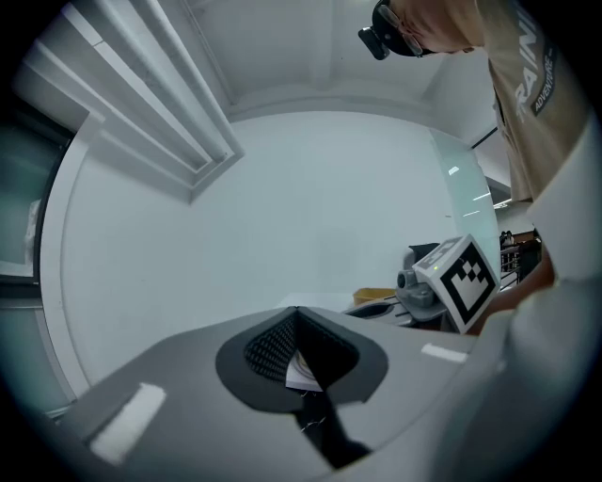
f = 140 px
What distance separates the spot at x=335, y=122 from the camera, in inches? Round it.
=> 44 inches.
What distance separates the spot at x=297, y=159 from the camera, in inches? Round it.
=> 42 inches.
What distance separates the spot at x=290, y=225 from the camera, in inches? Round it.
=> 40 inches.
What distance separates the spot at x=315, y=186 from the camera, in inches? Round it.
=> 41 inches.
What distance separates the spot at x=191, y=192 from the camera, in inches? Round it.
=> 43 inches.
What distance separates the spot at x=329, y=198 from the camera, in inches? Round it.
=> 40 inches.
